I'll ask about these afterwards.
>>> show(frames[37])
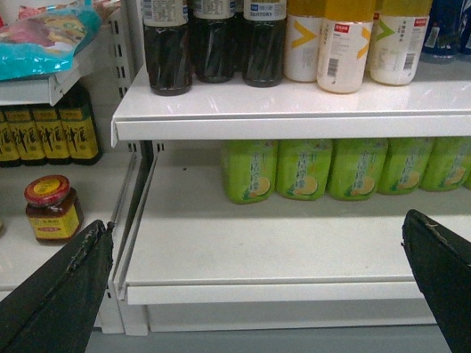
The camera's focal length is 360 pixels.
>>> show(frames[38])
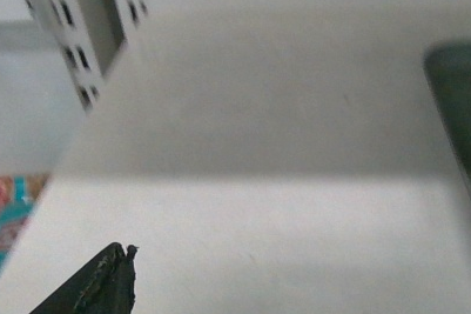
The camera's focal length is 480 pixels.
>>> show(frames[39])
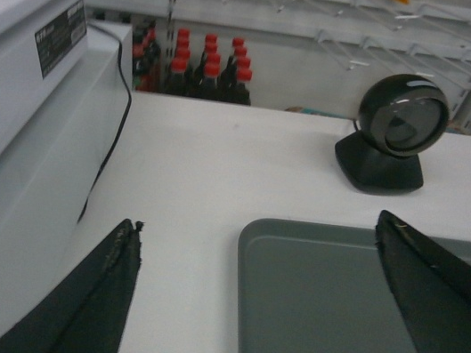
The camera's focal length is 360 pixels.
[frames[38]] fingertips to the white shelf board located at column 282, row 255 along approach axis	9.7 cm
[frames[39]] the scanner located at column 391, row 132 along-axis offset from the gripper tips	28.3 cm
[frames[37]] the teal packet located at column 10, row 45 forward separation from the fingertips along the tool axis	35.9 cm
